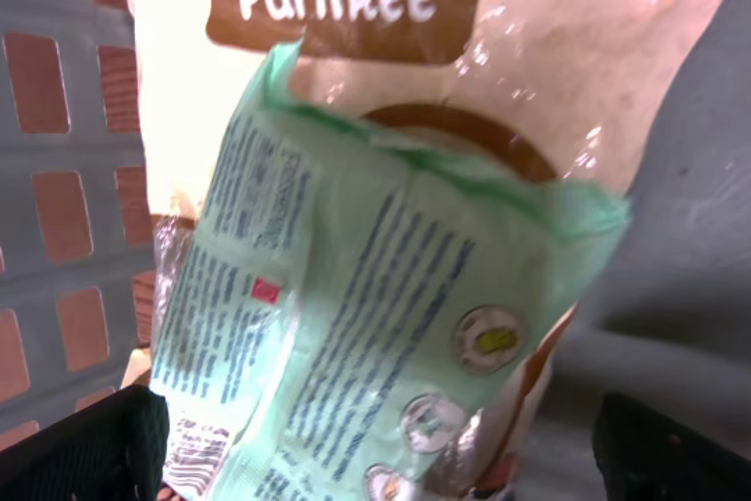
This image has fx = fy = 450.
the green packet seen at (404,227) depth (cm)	7.7
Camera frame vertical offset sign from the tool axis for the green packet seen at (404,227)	up
